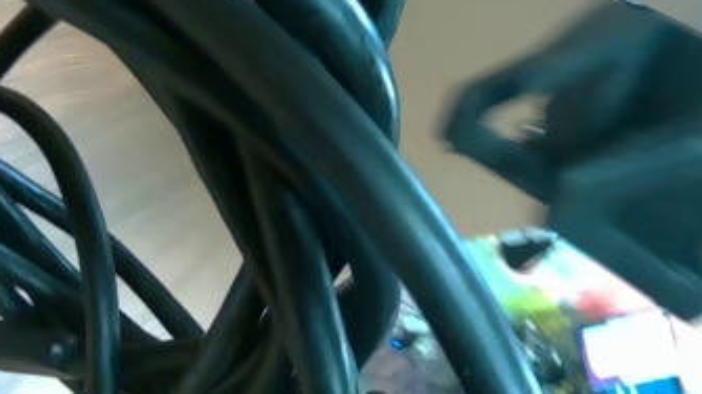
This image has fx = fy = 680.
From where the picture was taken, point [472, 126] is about 17.5 centimeters away.
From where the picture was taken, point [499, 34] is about 89.5 centimeters away.
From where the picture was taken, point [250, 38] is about 6.7 centimeters away.
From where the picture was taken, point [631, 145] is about 15.5 centimeters away.
